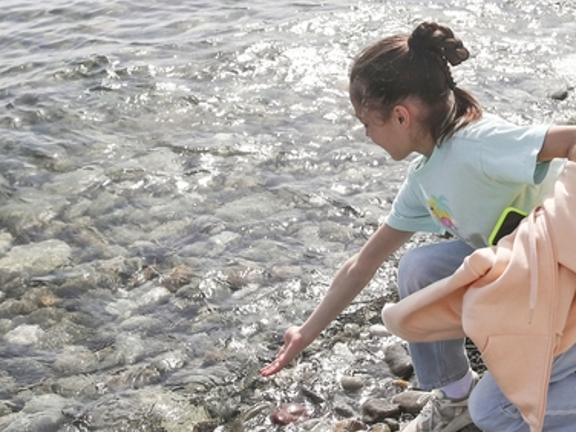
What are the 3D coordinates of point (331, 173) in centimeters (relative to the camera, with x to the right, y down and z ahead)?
(29, -28, 648)

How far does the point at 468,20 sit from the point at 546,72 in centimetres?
143

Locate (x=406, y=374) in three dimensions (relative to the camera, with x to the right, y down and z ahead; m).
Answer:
(0.54, 0.72, 4.51)

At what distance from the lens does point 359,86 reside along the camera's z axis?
3.41 meters

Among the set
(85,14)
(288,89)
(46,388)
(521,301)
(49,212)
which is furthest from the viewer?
(85,14)

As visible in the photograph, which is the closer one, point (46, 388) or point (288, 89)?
point (46, 388)

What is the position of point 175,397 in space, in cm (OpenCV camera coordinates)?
(-50, 82, 459)

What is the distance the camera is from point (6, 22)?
31.0ft

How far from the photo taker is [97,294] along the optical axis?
539cm

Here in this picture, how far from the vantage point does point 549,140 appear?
10.5 ft

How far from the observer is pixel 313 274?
5424mm

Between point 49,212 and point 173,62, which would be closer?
point 49,212

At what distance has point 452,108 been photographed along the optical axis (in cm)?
344

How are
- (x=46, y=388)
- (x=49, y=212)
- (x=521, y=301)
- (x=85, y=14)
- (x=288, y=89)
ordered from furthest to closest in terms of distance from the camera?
1. (x=85, y=14)
2. (x=288, y=89)
3. (x=49, y=212)
4. (x=46, y=388)
5. (x=521, y=301)

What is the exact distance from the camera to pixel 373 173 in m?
6.43

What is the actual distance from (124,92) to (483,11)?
344 cm

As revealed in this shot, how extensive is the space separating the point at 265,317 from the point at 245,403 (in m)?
0.70

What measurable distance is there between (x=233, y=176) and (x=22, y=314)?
5.67ft

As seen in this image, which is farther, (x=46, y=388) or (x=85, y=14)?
(x=85, y=14)

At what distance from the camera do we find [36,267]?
18.7 ft

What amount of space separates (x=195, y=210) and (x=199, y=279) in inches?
30.9

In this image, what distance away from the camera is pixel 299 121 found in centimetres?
722

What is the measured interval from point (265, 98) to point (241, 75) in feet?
1.70
